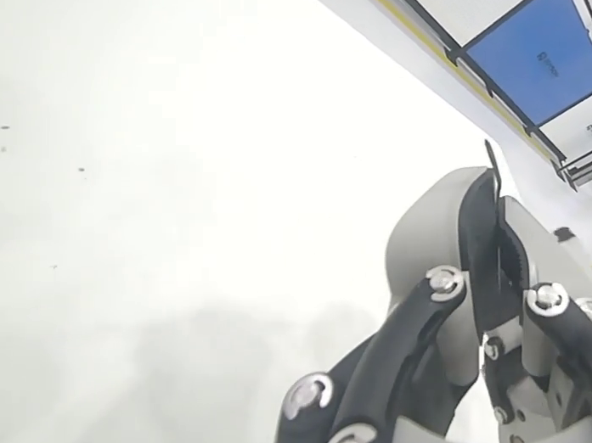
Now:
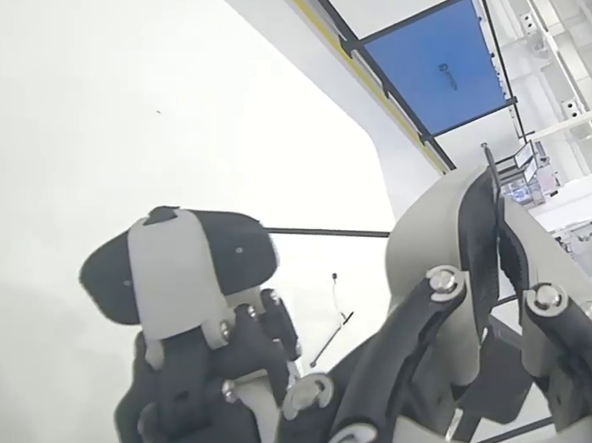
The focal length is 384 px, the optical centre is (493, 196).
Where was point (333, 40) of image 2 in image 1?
[440, 52]
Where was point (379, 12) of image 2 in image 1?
[477, 16]
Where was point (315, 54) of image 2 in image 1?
[426, 69]
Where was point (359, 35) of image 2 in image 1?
[461, 42]
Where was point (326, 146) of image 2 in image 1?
[469, 161]
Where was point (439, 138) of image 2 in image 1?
[544, 128]
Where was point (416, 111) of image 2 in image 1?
[520, 105]
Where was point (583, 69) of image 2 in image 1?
out of view
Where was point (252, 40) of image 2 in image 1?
[402, 78]
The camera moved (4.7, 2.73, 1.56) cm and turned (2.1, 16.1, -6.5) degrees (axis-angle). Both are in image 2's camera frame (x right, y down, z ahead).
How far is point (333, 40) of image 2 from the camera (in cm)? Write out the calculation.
In image 1: (440, 52)
Lens distortion: small
With the camera's turn undone = (440, 52) rotated by (-2.1, -16.1, 6.5) degrees = (342, 46)
Parallax in x = 342 - 333 = 9 px, too small to triangulate
Depth by eye ≈ 232.1 cm
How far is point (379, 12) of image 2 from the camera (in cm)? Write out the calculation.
In image 1: (477, 16)
Lens distortion: small
With the camera's turn undone = (477, 16) rotated by (-2.1, -16.1, 6.5) degrees = (387, 18)
Parallax in x = 387 - 379 = 8 px, too small to triangulate
Depth by eye ≈ 234.3 cm
